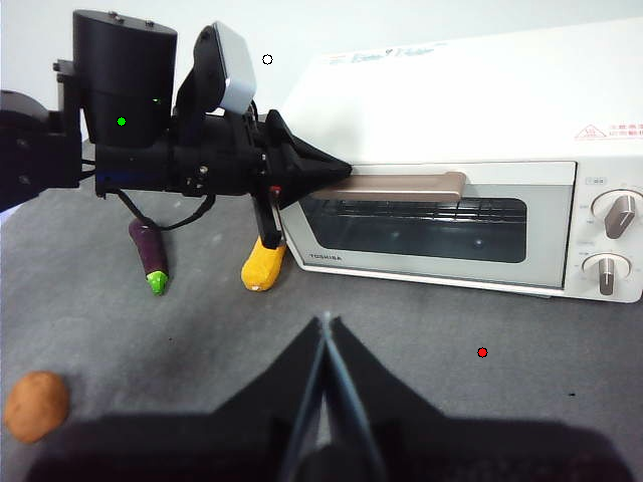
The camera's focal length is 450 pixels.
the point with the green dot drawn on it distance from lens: 30.4 cm.
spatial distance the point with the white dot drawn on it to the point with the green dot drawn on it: 56.0 cm.
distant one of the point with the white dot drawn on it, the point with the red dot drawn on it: The point with the white dot drawn on it.
